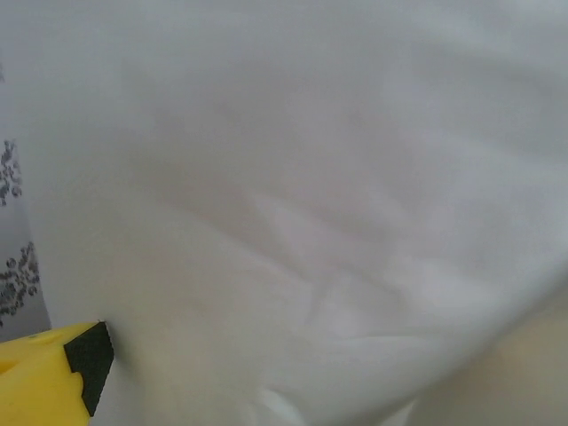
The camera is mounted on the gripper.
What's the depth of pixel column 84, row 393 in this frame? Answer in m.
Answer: 0.084m
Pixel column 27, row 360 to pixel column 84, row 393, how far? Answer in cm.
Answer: 2.1cm
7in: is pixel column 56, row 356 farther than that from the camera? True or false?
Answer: False
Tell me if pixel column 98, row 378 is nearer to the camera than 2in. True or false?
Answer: False
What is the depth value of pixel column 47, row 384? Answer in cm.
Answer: 7.1cm
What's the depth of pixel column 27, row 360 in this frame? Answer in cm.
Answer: 7.0cm
